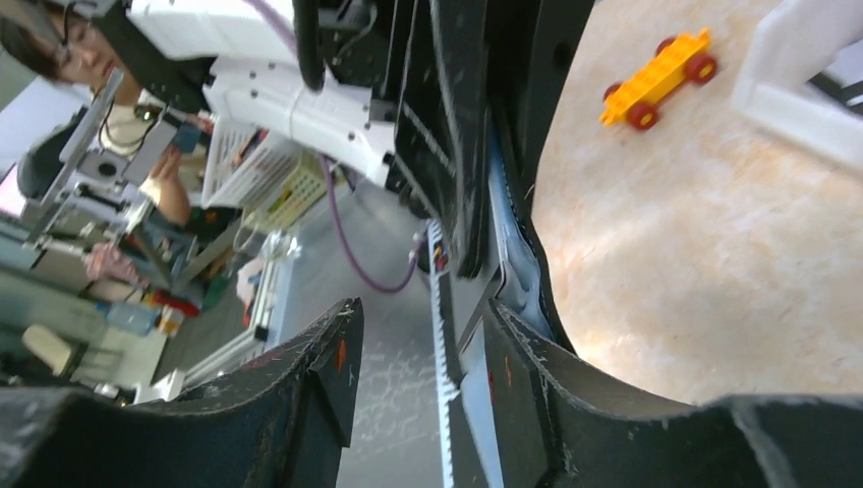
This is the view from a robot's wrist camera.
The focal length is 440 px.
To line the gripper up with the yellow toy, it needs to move twenty-four centimetres to the right.
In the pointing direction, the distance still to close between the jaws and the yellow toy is thirty-two centimetres.
